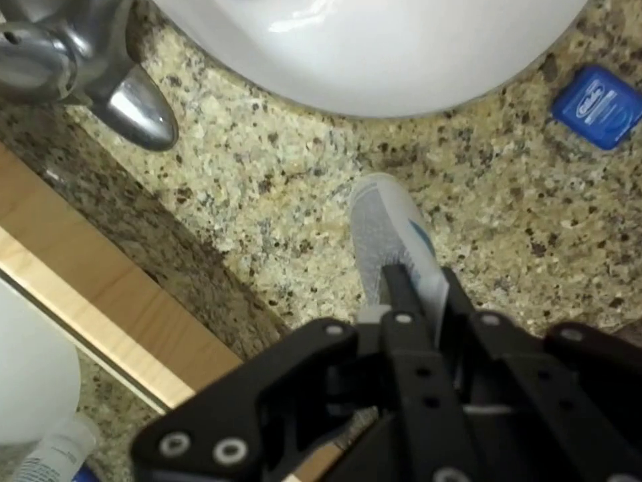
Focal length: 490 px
How far is point (278, 311) from me, looking through this camera? (Unit: cm) Roughly is fine. Leave out the unit. 44
How much more distant than the tube at (385, 214) is point (243, 77)? (Unit: cm) Roughly is fine. Leave out the unit. 17
I want to know how far point (536, 44) is from the camera. (Unit: cm) Roughly is fine. Leave out the unit. 33
How far away from the viewer does point (303, 72) sit? (Unit: cm) Roughly is fine. Leave out the unit. 36
Which is the more distant of point (354, 20) and point (162, 425)? point (354, 20)
camera to point (360, 111) distance pls
(Unit: cm) Roughly is fine. Leave out the unit. 36
